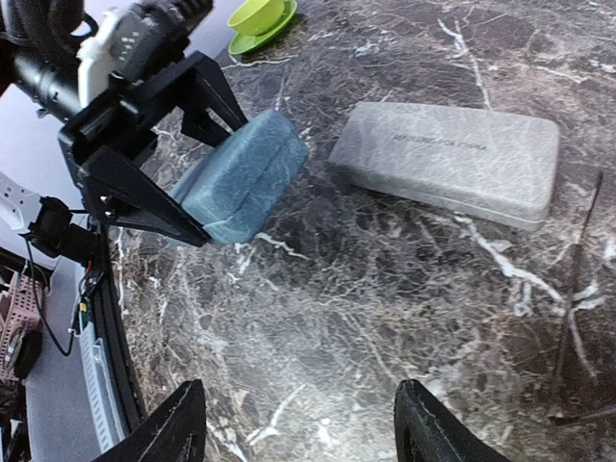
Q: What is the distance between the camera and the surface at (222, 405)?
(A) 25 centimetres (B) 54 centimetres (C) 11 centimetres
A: (A)
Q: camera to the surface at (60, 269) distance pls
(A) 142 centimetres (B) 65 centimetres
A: (B)
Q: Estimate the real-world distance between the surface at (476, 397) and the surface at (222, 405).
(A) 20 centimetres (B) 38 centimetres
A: (A)
